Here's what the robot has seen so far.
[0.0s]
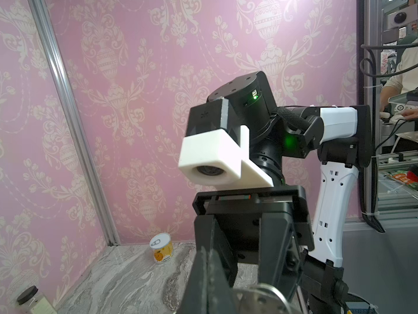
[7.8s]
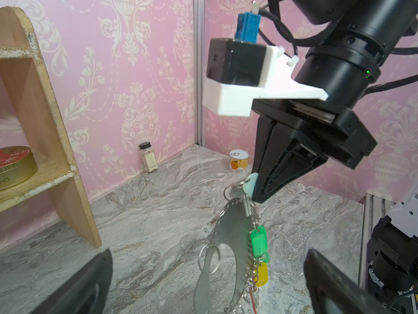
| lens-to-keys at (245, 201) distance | 8.0 inches |
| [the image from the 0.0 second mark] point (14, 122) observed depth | 22.5 inches |
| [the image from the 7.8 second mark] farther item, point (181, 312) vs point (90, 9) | Point (90, 9) |
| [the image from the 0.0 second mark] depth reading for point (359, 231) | 26.0 inches |
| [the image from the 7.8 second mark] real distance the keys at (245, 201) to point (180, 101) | 29.6 inches |
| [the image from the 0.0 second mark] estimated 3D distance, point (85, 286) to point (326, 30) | 42.2 inches |
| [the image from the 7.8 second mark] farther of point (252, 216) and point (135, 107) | Point (135, 107) |
